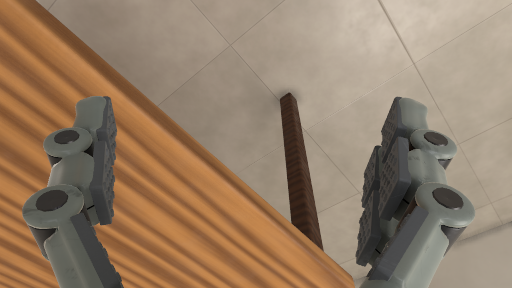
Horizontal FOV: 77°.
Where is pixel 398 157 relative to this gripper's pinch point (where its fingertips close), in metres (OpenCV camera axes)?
(0.048, 0.012, -0.044)

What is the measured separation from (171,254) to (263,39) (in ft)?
2.513

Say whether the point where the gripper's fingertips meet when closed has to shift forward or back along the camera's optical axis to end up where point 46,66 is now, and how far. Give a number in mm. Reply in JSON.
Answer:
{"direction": "forward", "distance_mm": 200}

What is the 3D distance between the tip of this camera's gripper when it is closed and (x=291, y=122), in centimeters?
88.9

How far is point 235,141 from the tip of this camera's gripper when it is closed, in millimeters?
1183

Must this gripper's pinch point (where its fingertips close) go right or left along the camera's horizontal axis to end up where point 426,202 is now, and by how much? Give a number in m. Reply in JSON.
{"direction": "right", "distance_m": 0.048}

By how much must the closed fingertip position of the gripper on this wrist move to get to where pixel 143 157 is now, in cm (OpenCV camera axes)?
(-14.4, 2.6, 27.5)

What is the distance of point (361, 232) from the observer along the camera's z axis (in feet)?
0.404

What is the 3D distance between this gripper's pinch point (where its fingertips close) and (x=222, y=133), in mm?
1165

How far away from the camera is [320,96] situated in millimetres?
1195

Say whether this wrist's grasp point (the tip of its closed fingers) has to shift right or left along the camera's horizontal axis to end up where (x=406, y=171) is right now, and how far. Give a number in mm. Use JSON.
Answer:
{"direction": "right", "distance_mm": 48}

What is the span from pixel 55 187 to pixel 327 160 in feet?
4.396

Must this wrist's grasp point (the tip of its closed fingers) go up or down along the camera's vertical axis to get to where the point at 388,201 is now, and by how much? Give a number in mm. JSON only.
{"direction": "down", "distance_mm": 26}

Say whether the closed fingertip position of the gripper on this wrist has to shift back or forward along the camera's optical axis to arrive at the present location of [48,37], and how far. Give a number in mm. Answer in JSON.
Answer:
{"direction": "forward", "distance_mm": 182}

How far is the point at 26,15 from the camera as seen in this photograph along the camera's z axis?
31.6cm

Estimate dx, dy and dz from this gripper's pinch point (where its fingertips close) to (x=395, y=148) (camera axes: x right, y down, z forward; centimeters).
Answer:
(5.0, 0.9, -3.7)

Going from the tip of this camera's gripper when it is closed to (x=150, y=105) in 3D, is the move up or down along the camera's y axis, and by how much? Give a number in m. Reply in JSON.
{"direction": "up", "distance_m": 0.040}

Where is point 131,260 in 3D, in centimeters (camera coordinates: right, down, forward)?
(-21.8, 20.4, 56.2)

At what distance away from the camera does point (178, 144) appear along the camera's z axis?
0.408m

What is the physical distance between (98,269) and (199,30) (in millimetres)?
1068
